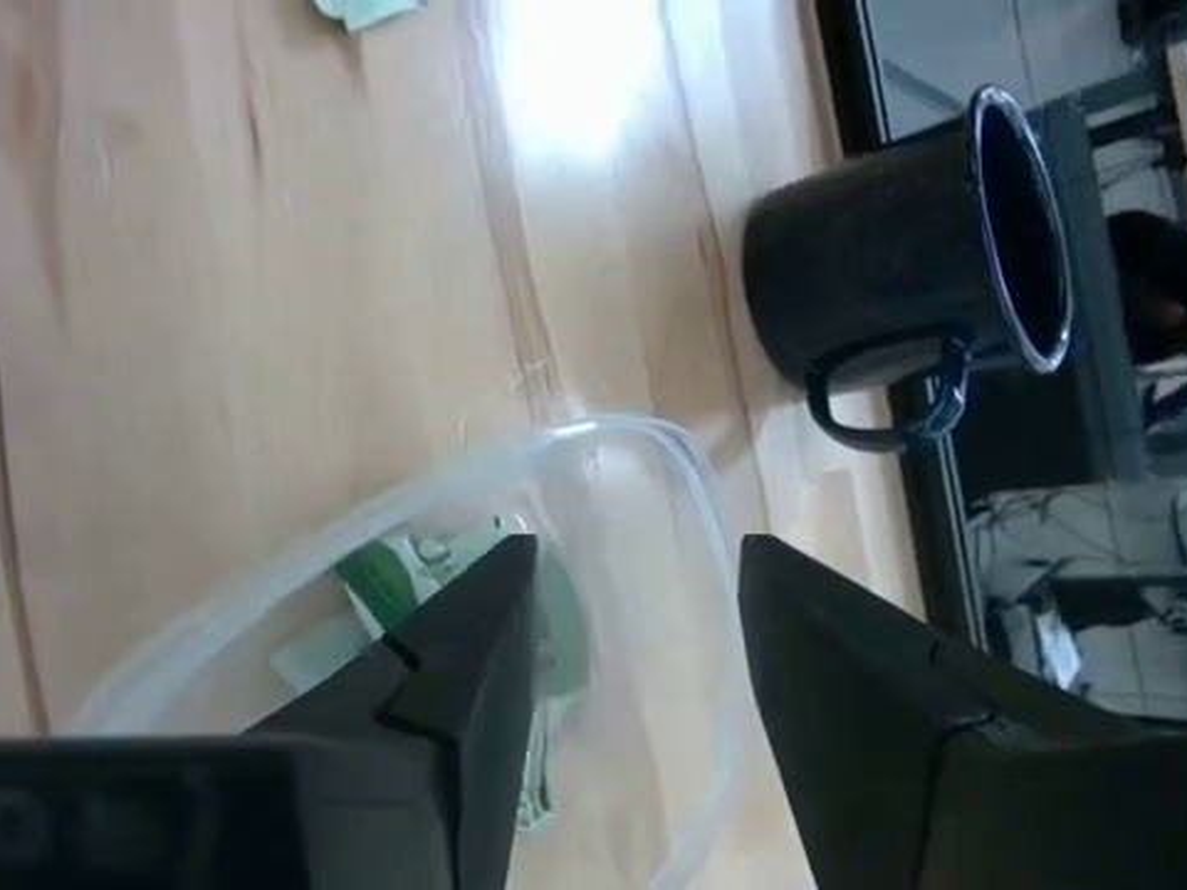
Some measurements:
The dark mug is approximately 8.6 cm in width.
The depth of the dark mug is 26.4 cm.
